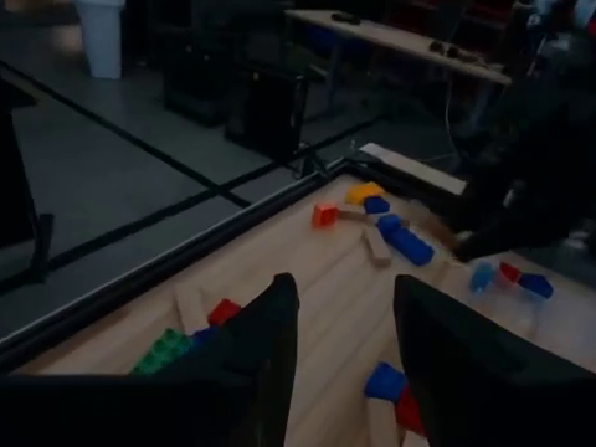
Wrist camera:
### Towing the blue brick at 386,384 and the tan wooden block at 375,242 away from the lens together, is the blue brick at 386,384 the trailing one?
yes

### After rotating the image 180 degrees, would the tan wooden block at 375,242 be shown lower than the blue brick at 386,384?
yes

